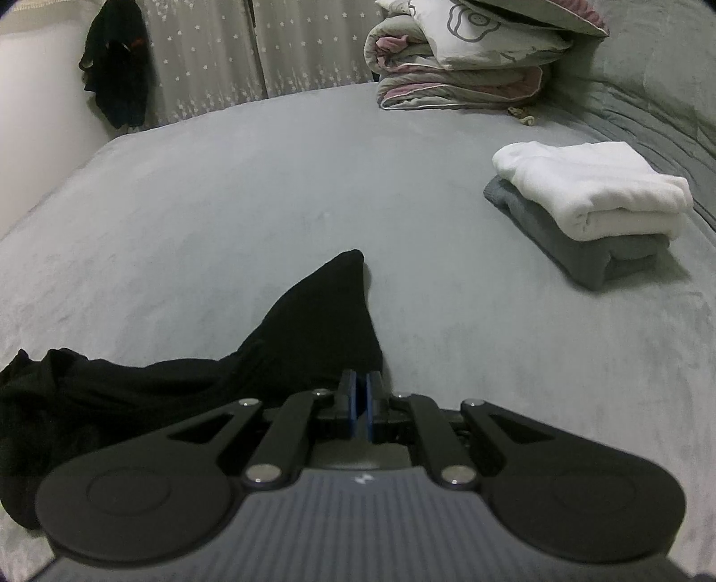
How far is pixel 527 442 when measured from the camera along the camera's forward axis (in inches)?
2.71

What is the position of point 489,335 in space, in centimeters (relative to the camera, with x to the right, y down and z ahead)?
(9.4, 2.8, 23.1)

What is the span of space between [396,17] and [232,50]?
1764 mm

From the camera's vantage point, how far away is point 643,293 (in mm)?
231

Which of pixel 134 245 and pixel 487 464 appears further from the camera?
pixel 134 245

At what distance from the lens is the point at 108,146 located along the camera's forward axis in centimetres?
125.4

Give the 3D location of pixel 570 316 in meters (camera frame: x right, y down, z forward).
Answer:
(0.171, 0.016, 0.232)

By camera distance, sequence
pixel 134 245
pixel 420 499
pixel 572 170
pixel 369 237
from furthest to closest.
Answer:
pixel 134 245 → pixel 369 237 → pixel 572 170 → pixel 420 499

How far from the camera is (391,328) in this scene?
24.5cm

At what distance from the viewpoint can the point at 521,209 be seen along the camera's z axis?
12.10 inches

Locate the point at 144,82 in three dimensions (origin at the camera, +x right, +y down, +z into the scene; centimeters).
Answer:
(-159.5, -157.8, 166.9)

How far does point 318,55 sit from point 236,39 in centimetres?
61.9

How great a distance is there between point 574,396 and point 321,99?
116.3cm

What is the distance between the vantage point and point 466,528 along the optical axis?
1.63 inches

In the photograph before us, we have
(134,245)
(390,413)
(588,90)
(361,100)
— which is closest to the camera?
(390,413)

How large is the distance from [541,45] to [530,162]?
594 mm

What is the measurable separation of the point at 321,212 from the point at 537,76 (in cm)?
72.8

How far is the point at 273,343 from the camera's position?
7.73 inches

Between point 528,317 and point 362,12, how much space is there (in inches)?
93.94

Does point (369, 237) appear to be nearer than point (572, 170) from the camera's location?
No

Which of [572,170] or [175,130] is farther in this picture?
[175,130]

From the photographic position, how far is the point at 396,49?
702 millimetres

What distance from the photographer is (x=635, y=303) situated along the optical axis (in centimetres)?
22.6
